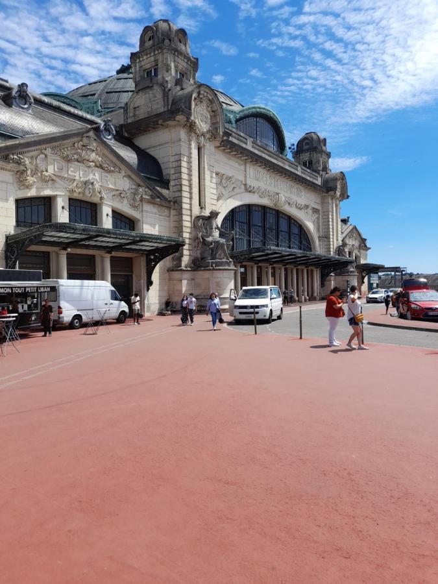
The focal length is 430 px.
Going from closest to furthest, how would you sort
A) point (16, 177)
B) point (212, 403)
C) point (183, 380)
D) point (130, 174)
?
point (212, 403)
point (183, 380)
point (16, 177)
point (130, 174)

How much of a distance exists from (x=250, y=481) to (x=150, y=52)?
1451 inches

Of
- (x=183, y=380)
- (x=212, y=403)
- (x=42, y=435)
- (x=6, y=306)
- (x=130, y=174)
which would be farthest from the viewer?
(x=130, y=174)

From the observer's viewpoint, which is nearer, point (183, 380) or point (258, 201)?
point (183, 380)

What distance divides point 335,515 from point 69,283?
18.4m

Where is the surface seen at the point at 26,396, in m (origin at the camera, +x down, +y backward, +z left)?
(1.81, -7.51, 3.33)

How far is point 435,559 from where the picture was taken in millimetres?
2941

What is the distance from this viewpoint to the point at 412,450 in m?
4.78

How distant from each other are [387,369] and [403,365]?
0.71 meters

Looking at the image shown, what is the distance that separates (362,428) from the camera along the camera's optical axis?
5.50m

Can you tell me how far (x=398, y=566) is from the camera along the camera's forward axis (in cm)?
288

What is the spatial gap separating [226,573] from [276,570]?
1.07ft

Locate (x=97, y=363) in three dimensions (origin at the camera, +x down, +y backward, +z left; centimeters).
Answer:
(177, -1070, 299)

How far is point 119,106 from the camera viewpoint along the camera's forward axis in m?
46.4

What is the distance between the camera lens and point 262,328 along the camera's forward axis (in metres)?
18.8

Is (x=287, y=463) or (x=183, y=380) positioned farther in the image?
(x=183, y=380)

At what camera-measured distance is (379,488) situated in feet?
12.9

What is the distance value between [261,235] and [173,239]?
1779 cm

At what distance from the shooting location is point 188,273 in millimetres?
29984

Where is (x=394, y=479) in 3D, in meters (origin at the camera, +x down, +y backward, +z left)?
(1.77, -4.11, -1.66)

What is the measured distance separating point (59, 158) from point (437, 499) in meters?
23.6

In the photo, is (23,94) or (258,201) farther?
(258,201)

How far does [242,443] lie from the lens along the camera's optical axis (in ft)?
16.6
